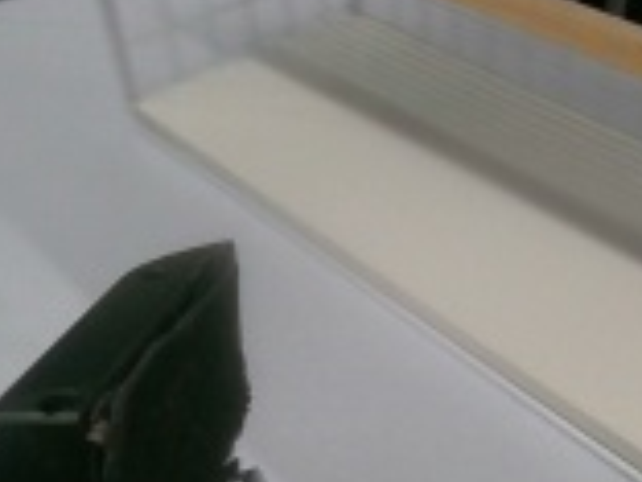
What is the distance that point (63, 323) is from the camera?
0.37 meters

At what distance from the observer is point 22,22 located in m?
0.61

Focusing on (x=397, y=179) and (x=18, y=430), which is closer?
(x=18, y=430)

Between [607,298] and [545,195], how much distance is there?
0.233ft

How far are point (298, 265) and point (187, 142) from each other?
3.98 inches

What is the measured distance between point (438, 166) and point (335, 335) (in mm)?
105

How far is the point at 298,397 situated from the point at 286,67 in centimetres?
23.2

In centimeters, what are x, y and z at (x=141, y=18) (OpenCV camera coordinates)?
(-11.3, -14.4, 60.6)

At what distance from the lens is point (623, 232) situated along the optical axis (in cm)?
36.0

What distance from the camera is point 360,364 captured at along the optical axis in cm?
33.8

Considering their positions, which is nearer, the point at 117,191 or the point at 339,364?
the point at 339,364

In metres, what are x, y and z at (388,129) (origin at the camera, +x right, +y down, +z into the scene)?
(0.035, -0.055, 0.442)

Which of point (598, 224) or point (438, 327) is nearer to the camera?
point (438, 327)

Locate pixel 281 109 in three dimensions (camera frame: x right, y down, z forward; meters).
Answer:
(-0.018, -0.067, 0.465)

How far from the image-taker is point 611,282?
0.34m

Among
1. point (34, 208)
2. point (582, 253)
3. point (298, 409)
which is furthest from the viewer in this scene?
point (34, 208)

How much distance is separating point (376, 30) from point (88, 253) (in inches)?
8.74

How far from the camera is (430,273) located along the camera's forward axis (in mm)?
353

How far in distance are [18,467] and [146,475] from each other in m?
0.01

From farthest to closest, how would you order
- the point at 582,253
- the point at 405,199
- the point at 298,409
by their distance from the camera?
the point at 405,199 > the point at 582,253 > the point at 298,409

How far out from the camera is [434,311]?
1.105 ft

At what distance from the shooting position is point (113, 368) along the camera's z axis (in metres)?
0.07

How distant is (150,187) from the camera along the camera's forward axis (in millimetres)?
446
